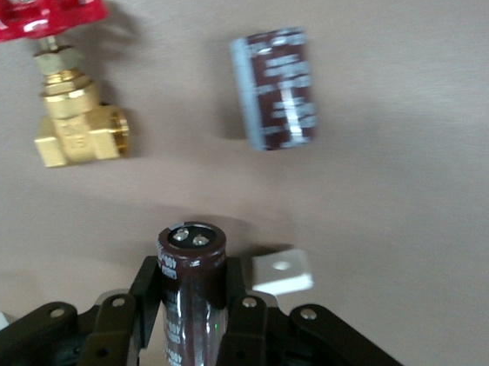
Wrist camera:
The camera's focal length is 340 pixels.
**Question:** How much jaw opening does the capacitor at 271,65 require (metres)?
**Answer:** roughly 0.029 m

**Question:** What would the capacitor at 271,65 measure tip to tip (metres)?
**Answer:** roughly 0.046 m

